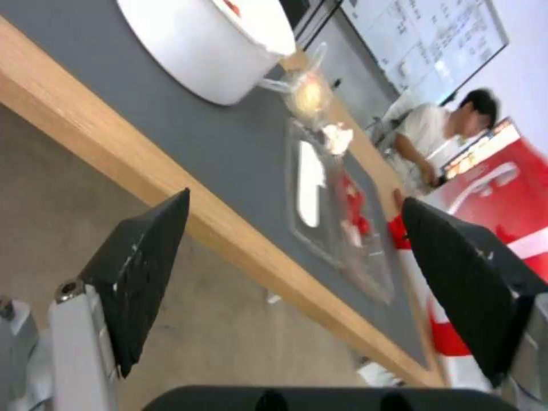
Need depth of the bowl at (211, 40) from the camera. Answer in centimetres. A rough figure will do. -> approximately 26 centimetres
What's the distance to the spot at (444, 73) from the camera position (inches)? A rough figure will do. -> approximately 118 inches
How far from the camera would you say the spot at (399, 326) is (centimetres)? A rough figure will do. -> approximately 45 centimetres
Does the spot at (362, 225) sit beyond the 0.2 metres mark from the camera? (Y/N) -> Y
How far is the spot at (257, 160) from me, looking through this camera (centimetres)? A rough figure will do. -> approximately 36 centimetres
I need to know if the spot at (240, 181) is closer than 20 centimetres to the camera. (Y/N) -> N
